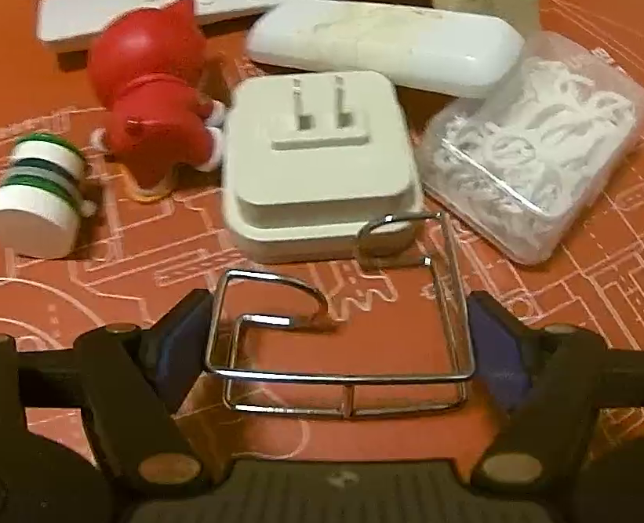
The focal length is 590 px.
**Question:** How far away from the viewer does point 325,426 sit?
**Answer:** Roughly 165 mm.

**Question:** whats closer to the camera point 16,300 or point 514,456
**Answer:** Point 514,456.

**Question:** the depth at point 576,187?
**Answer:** Roughly 177 mm.

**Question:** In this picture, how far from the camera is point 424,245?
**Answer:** Roughly 194 mm.

